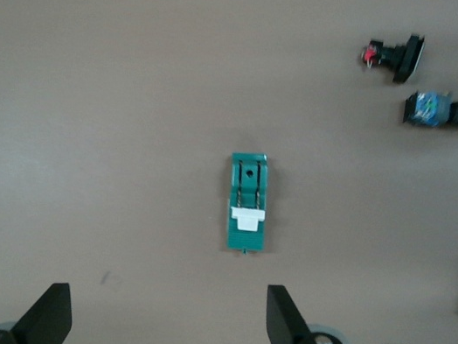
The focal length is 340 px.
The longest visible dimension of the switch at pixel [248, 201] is 12 centimeters.
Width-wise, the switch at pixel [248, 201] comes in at 4 centimeters.
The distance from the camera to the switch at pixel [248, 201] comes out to 41 centimeters.
